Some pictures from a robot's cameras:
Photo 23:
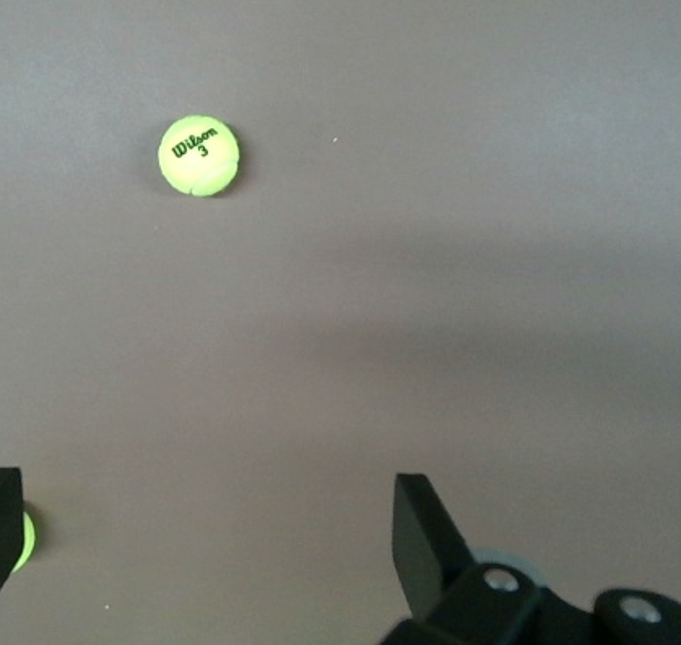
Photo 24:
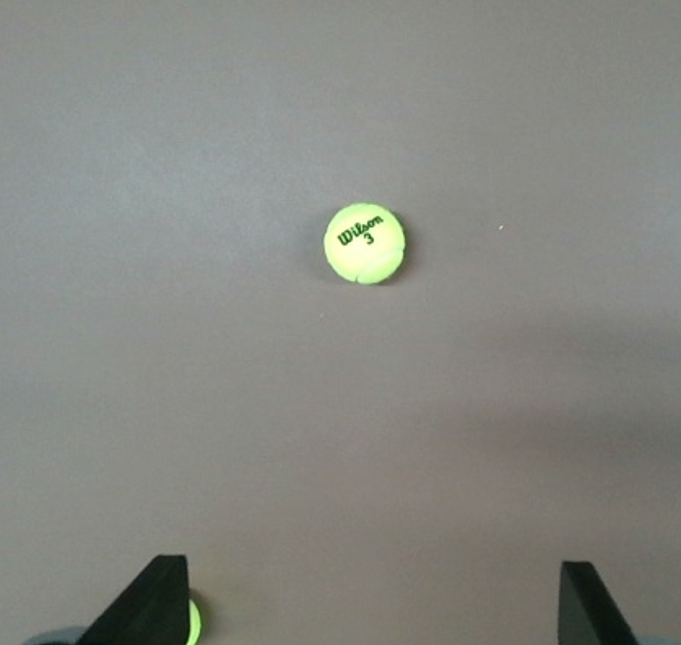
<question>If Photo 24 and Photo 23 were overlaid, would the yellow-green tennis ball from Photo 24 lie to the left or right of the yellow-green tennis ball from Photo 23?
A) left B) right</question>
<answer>B</answer>
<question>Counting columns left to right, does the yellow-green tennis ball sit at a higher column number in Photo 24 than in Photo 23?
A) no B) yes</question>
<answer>B</answer>
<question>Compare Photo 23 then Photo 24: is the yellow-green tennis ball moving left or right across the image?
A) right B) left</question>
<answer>A</answer>
